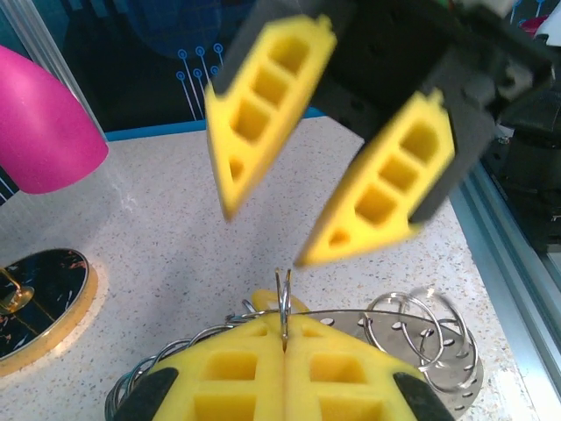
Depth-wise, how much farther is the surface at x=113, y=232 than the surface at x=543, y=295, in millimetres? About 176 mm.
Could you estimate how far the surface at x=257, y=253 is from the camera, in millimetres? About 384 mm.
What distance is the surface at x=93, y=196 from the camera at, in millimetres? About 548 mm.
